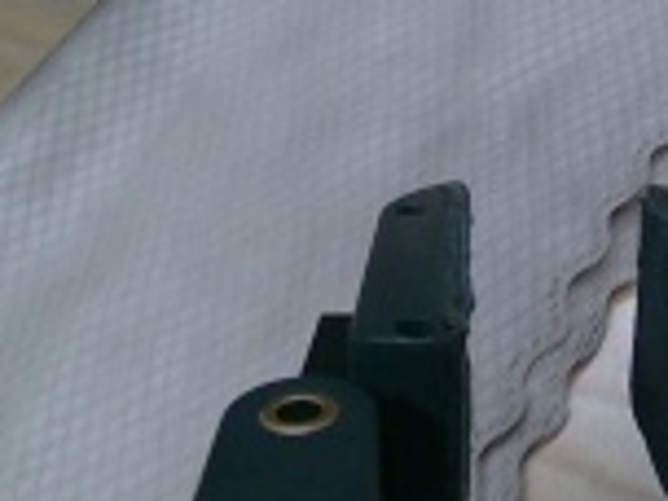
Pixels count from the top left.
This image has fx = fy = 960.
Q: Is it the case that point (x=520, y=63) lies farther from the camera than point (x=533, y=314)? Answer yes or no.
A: yes
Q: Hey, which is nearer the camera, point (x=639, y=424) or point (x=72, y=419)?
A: point (x=639, y=424)
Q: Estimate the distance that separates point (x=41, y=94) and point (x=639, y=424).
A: 150 mm
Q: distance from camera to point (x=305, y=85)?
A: 185 mm
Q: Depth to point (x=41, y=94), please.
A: 205 mm
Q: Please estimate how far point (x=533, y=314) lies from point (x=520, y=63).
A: 51 mm
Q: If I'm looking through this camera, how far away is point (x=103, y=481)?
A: 154 mm
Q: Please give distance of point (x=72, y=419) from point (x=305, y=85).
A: 73 mm
